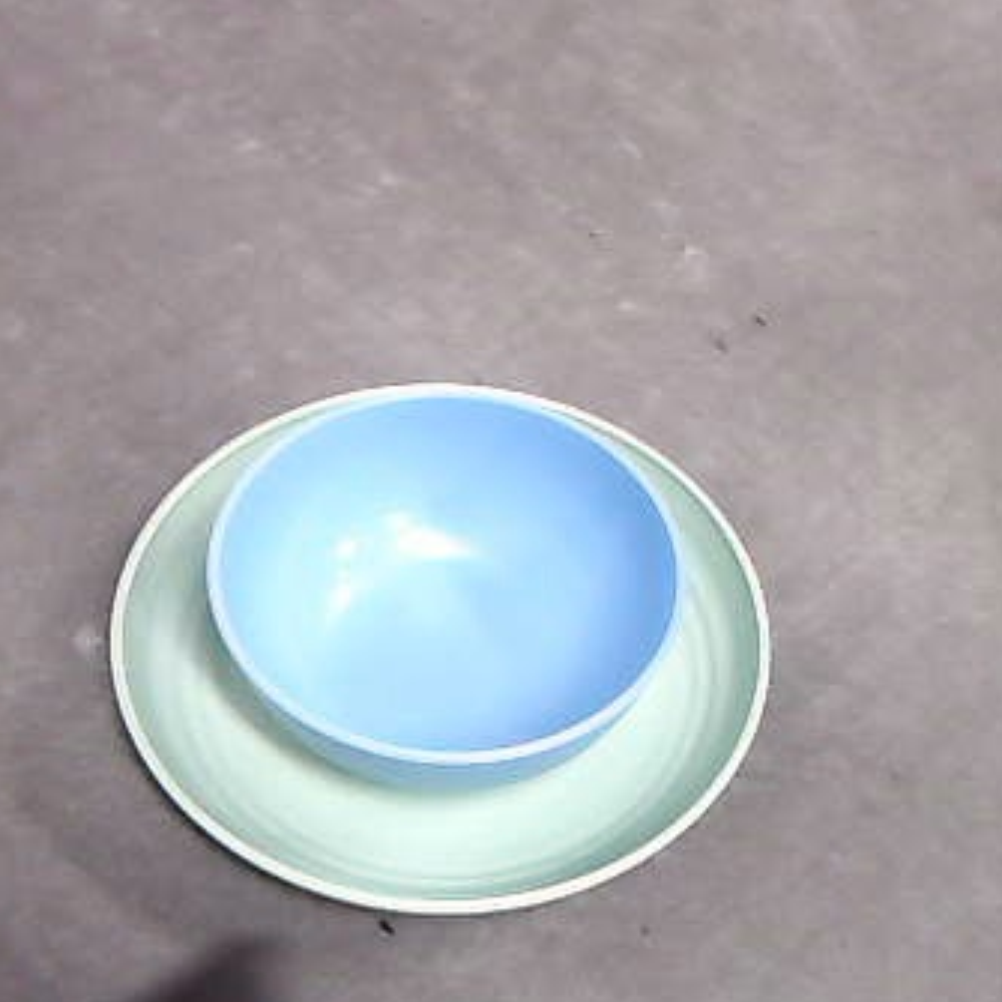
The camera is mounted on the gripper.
| width across the bowl at <441, 578> | 136 mm |
| Euclidean the bowl at <441, 578>–the plate at <683, 746> | 101 mm |
